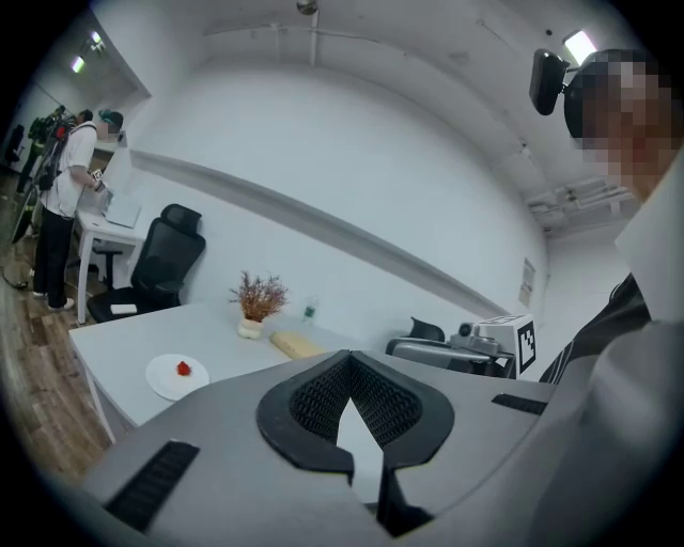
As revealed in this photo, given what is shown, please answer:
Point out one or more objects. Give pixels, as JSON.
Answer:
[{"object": "person", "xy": [64, 203]}, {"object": "strawberry", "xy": [183, 368]}]

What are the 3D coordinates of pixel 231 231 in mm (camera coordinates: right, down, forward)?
(-824, -300, 1010)

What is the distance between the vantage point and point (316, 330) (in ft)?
3.32

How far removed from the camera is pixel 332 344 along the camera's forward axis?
888 millimetres

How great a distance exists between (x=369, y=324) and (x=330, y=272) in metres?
0.48

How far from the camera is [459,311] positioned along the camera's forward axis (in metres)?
1.30

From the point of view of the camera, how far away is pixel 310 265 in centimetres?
110.1

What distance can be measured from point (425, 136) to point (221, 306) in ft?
6.54

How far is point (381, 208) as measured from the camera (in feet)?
3.37

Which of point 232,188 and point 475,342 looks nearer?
point 475,342

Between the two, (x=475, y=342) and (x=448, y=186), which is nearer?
(x=475, y=342)

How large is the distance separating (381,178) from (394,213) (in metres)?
0.27

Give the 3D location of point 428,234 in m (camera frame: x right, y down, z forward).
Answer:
(0.603, -0.278, 1.085)

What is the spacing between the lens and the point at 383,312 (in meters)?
1.18

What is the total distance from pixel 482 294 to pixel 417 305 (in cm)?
65.2

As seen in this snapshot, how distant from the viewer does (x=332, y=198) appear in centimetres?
97.9

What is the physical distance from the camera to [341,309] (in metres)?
1.13

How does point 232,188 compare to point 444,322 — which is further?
point 444,322
